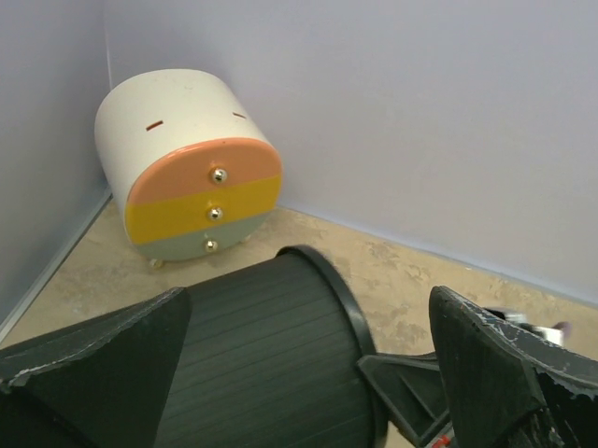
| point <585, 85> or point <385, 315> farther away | Point <385, 315>. |
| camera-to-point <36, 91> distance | 53.1 centimetres. |
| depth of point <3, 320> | 57.5 centimetres. |
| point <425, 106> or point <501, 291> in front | Point <425, 106>. |
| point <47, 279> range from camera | 62.5 centimetres. |
